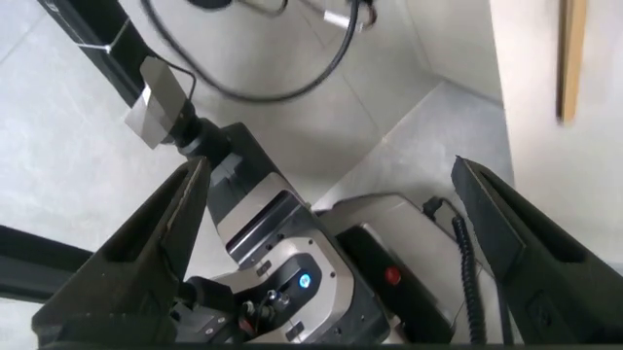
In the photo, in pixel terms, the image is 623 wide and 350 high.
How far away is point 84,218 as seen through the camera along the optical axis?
0.792m

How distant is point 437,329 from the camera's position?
0.563 m

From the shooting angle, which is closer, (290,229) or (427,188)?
(290,229)

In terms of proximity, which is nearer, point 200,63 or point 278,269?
point 278,269

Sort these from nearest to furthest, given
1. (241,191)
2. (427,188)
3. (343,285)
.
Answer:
(343,285) → (241,191) → (427,188)

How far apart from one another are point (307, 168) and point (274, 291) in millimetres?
588

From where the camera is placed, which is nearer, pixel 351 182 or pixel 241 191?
pixel 241 191

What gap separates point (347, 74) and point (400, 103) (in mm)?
242

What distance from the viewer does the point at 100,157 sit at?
2.380 feet

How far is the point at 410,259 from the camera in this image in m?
0.640

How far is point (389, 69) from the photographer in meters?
0.927

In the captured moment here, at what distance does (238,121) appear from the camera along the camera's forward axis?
82.3cm

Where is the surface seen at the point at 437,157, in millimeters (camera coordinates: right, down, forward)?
(382, -49, 955)

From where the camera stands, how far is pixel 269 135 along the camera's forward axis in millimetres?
888

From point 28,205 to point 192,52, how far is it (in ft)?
1.667

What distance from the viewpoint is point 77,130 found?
674mm

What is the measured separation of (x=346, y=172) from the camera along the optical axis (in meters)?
1.102

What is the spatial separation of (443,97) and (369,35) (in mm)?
346

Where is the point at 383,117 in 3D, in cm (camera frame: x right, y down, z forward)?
(23.4, -18.3, 102.4)

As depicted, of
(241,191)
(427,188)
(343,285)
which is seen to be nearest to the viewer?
(343,285)

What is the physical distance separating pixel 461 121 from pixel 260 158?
64.4cm

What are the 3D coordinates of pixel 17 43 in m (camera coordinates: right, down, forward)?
(-0.512, -0.229, 0.557)

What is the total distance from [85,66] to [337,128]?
636mm
